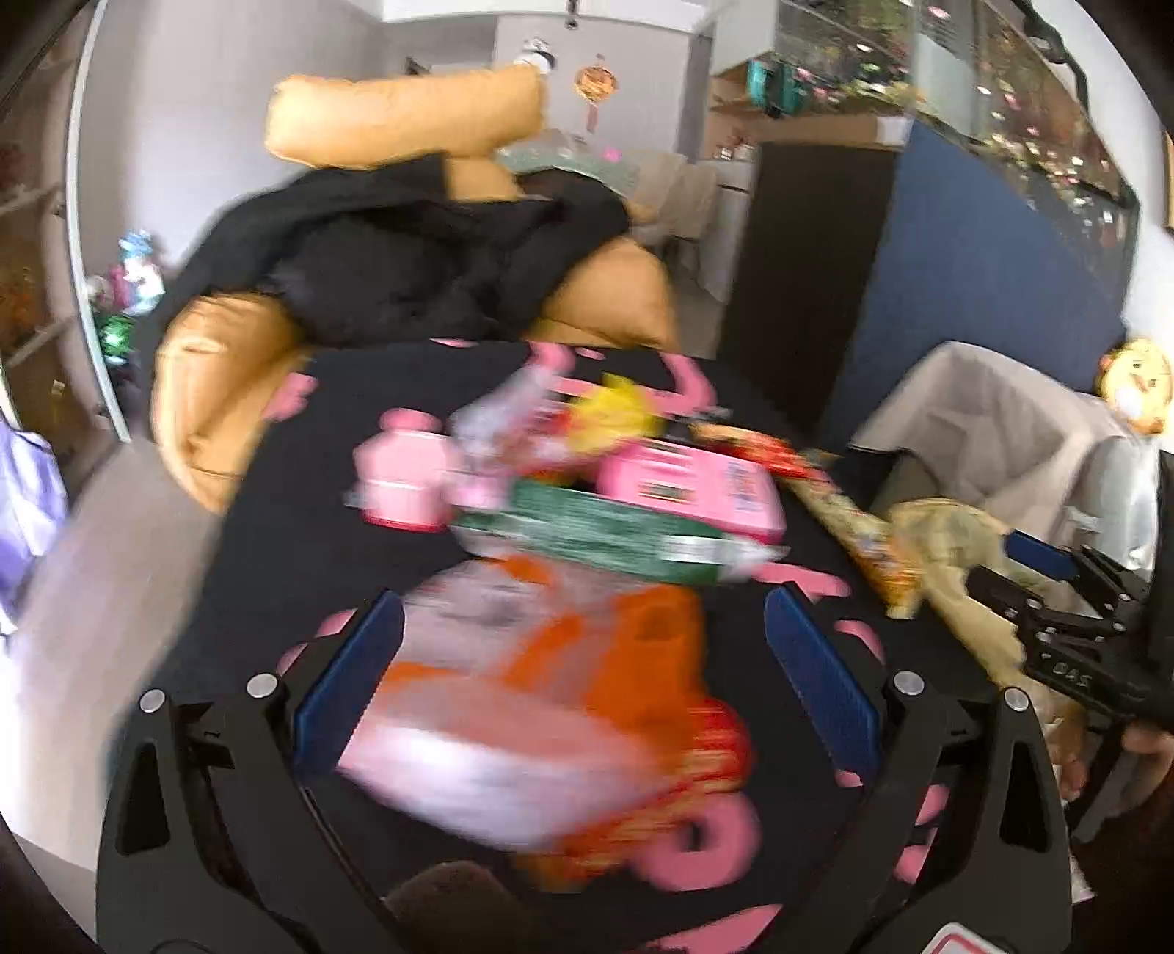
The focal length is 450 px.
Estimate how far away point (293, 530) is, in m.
0.247
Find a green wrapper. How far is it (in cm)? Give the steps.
Pixel: (608, 536)
Endpoints: (466, 511), (769, 559)
Apparent size = √((769 - 466)² + (559 - 511)²) = 307 px
Physical size ≈ 15.2 cm
Depth = focal length · physical size / apparent size = 450 · 15.2 / 307 = 22.3 cm
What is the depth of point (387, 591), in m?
0.103
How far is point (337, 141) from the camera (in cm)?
65.8
